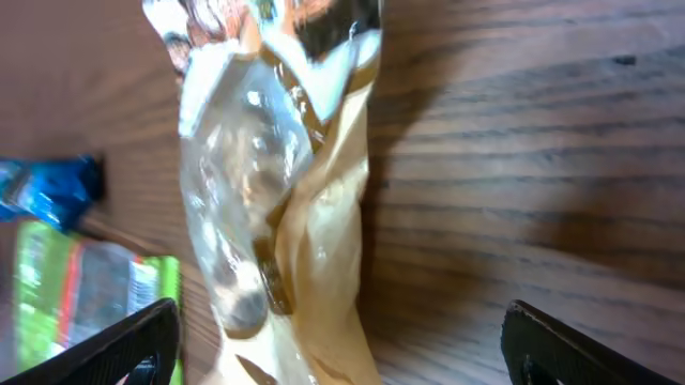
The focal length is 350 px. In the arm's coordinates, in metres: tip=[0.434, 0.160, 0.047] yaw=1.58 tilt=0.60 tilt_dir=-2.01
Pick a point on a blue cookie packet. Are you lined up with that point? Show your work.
Blue cookie packet: pixel (50, 190)
Going straight down, the gripper lands at: (410, 255)
Error right in the picture ≈ -0.256 m
Error up in the picture ≈ 0.005 m
Picture right, in the arm's axes = (cos(yaw), sin(yaw)) = (cos(1.58), sin(1.58)) = (-0.009, 1.000)
Picture up, in the arm's axes = (-sin(yaw), cos(yaw)) = (-1.000, -0.009)
Move = error right × picture right + error up × picture up = -0.256 × (-0.009, 1.000) + 0.005 × (-1.000, -0.009) = (-0.003, -0.256) m
Target = tip + move = (0.434, 0.160) + (-0.003, -0.256) = (0.431, -0.096) m
Length of the move = √((-0.003)² + (-0.256)²) = 0.256 m
Lined up (within 0.02 m)? 0.256 ≥ 0.02, so no
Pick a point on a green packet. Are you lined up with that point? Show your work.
Green packet: pixel (87, 282)
Going straight down, the gripper lands at: (410, 255)
Error right in the picture ≈ -0.240 m
Error up in the picture ≈ -0.064 m
Picture right, in the arm's axes = (cos(yaw), sin(yaw)) = (cos(1.58), sin(1.58)) = (-0.009, 1.000)
Picture up, in the arm's axes = (-sin(yaw), cos(yaw)) = (-1.000, -0.009)
Move = error right × picture right + error up × picture up = -0.240 × (-0.009, 1.000) + (-0.064) × (-1.000, -0.009) = (0.066, -0.239) m
Target = tip + move = (0.434, 0.160) + (0.066, -0.239) = (0.500, -0.079) m
Length of the move = √(0.066² + (-0.239)²) = 0.248 m
Lined up (within 0.02 m)? 0.248 ≥ 0.02, so no
